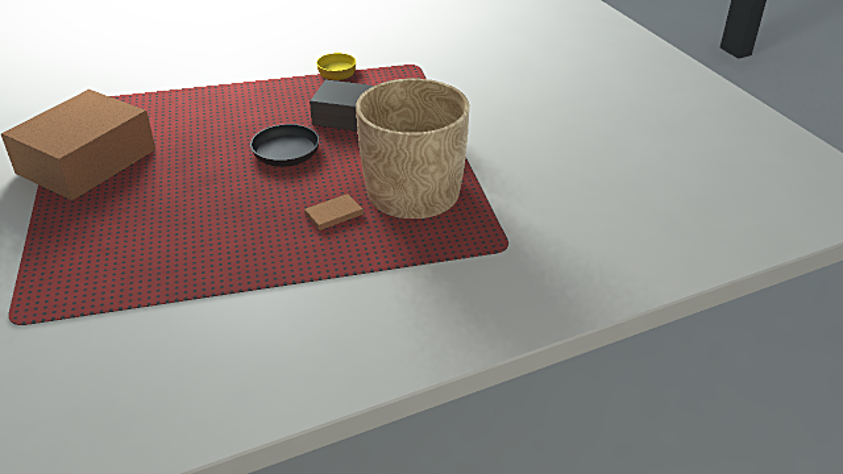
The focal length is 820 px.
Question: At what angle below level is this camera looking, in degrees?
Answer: 38 degrees

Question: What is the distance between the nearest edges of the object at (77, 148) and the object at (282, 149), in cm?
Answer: 11.7 centimetres

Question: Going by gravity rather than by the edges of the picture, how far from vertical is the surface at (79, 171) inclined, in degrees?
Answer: 0 degrees

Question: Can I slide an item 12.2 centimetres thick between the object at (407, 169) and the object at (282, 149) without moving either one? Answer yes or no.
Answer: no

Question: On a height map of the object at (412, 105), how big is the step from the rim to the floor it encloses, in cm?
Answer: 10.2 centimetres

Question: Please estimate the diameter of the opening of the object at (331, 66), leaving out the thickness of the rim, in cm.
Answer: 5.3 centimetres

